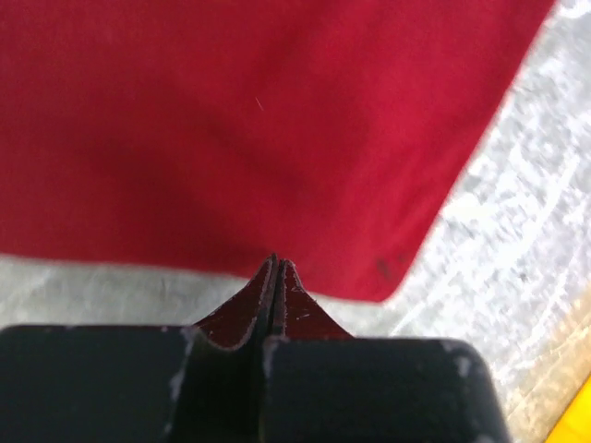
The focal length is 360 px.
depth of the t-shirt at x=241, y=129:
0.158 m.
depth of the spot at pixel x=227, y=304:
0.096 m.
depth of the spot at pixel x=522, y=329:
0.389 m.
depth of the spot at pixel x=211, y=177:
0.160 m.
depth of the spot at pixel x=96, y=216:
0.146 m.
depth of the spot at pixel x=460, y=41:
0.194 m.
